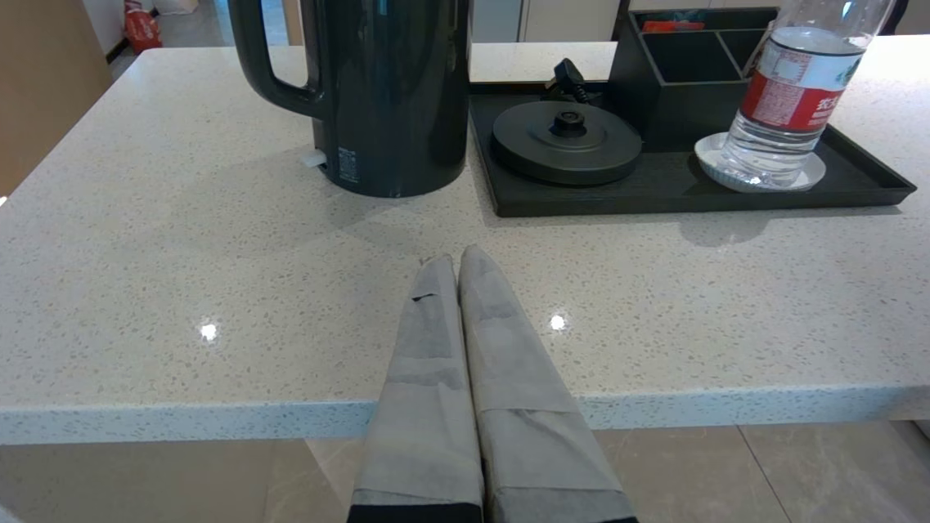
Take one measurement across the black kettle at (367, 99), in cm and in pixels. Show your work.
Real span ≈ 16.8 cm
Endpoints: (263, 99), (468, 99)
Span in pixels = 468 − 263 = 205 px
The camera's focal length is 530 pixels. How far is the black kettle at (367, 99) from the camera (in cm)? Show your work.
Depth = focal length × real span / span in pixels = 530 × 16.8 / 205 = 43.4 cm
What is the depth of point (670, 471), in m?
1.174
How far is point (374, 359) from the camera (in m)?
0.336
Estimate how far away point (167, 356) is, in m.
0.339
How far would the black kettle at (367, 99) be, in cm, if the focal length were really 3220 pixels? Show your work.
Depth = focal length × real span / span in pixels = 3220 × 16.8 / 205 = 263.9 cm
